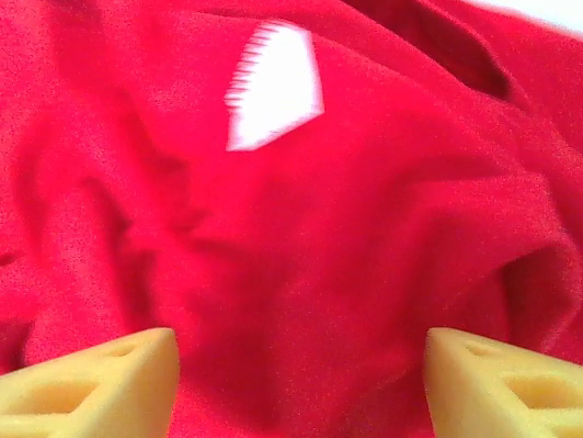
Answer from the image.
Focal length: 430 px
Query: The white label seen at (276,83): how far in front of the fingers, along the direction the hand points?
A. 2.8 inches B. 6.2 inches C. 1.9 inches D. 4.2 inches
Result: A. 2.8 inches
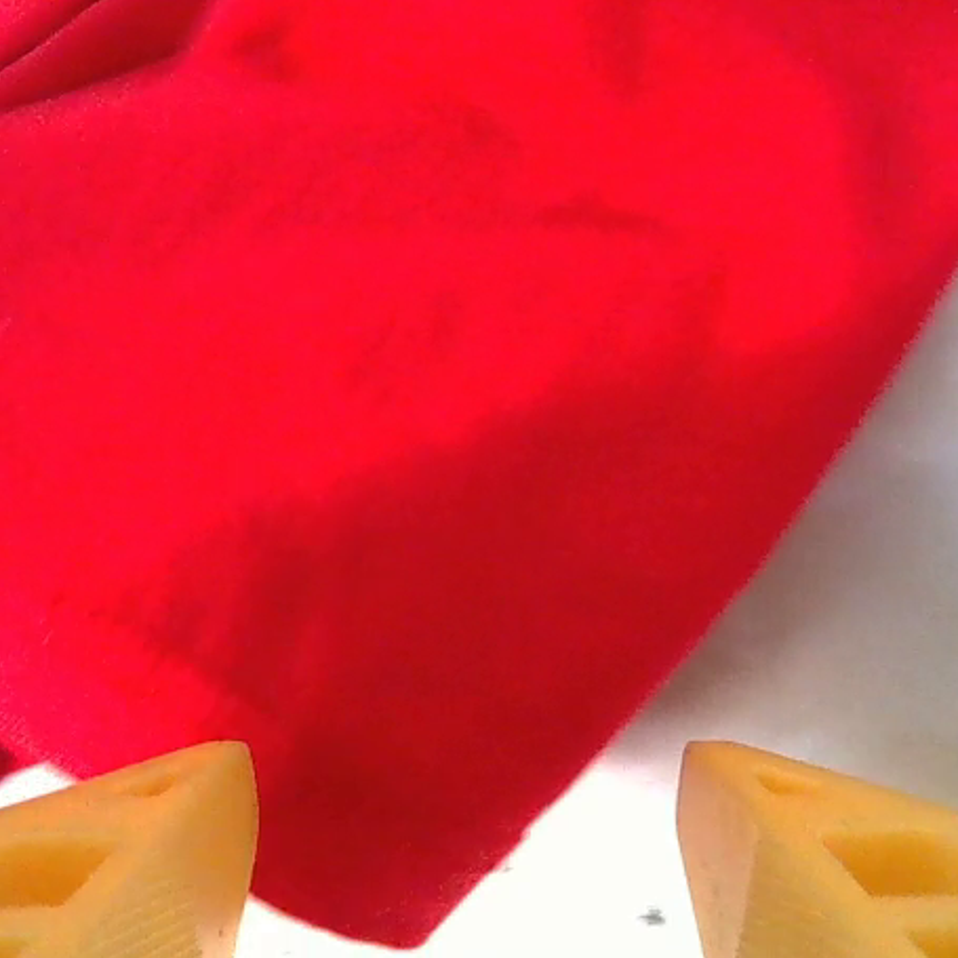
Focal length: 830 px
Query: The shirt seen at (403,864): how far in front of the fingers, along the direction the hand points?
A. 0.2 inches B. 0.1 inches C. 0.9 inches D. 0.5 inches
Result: C. 0.9 inches
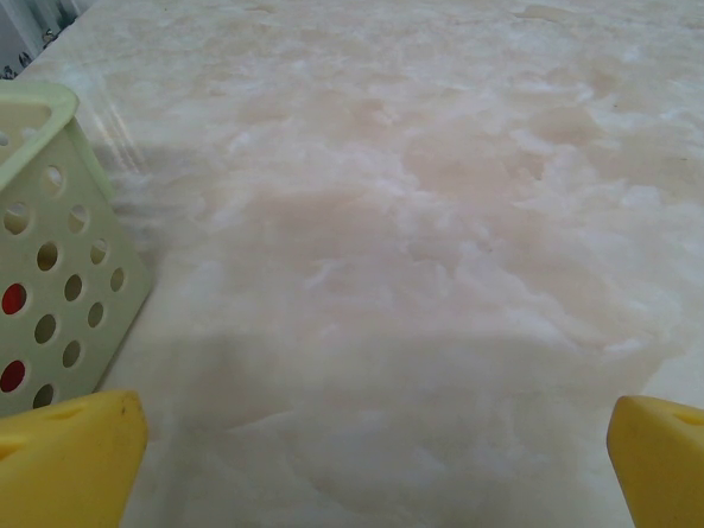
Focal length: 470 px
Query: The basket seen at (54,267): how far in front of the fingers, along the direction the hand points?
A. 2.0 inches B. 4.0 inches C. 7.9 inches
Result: A. 2.0 inches
